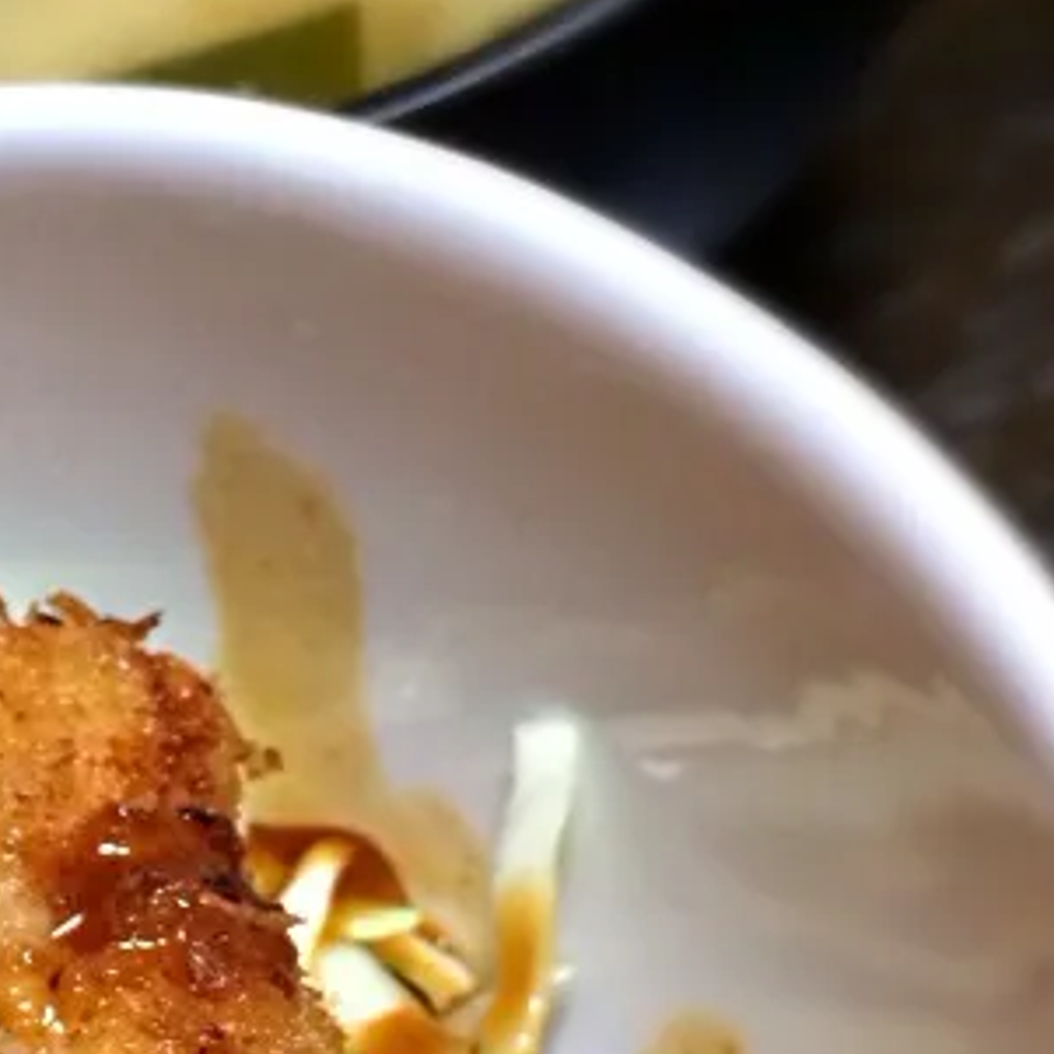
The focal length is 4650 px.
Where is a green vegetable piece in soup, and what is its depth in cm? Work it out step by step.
Pixel: (278, 61)
Endpoints: (131, 75), (362, 54)
Size in the image = sqrt((362 - 131)^2 + (75 - 54)^2) = 232 px
True size ≈ 1.7 cm
Distance = focal length * true size / size in the image = 4650 * 1.7 / 232 = 34.1 cm
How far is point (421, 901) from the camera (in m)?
0.297
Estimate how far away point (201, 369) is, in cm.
29.5
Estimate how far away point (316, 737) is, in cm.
30.1
